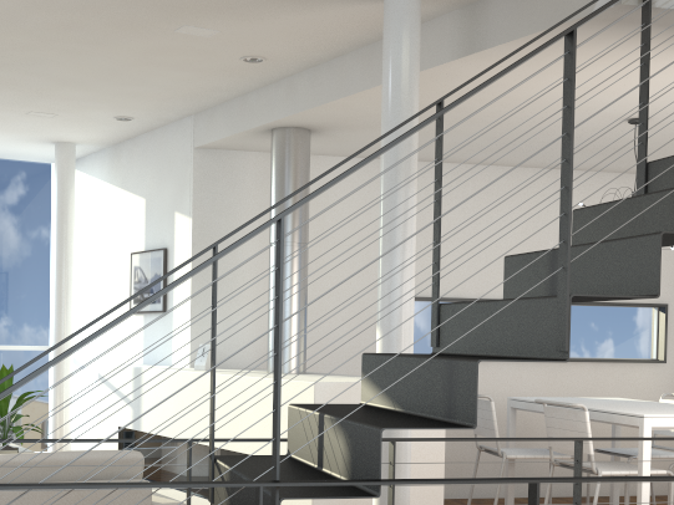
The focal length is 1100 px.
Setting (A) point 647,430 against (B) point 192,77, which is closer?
(A) point 647,430

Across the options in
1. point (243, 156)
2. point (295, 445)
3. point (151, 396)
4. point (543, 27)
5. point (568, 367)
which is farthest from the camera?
point (568, 367)

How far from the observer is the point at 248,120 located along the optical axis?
20.5ft

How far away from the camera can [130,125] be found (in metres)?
7.23

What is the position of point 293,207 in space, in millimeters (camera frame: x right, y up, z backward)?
(-103, 104, -2601)

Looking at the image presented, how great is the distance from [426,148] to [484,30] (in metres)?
2.28

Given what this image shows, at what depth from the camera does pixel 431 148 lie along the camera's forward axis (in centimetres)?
680

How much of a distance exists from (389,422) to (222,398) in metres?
2.99

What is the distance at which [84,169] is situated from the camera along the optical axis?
336 inches

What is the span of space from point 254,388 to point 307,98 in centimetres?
150

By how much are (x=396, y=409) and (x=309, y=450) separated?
0.29m

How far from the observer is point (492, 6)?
4.51 m

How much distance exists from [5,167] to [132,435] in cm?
300

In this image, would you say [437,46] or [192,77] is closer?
[437,46]

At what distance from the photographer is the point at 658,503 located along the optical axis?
724cm

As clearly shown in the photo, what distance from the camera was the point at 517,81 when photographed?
506cm

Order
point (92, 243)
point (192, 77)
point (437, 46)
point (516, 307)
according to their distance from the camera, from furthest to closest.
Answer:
1. point (92, 243)
2. point (192, 77)
3. point (437, 46)
4. point (516, 307)

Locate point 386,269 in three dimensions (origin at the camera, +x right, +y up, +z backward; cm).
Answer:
(19, -7, -436)

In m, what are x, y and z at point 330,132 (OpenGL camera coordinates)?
(-0.04, 0.67, -6.31)

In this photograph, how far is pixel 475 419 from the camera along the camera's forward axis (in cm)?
270

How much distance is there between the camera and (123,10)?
4728mm

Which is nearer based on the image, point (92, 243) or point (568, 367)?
point (568, 367)

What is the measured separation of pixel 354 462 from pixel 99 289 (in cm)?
564
